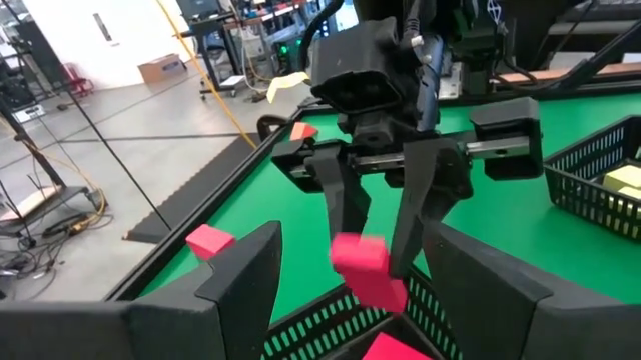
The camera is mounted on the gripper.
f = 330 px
The held block seen at column 363, row 265 lies ahead of the gripper tips, along the gripper axis, by six centimetres.
Viewed through the wrist-mounted camera, the held block seen at column 363, row 265 is displaced vertically from the gripper's boresight by five centimetres down.
To bring the tool in line with the held block seen at column 363, row 265, nudge it right.
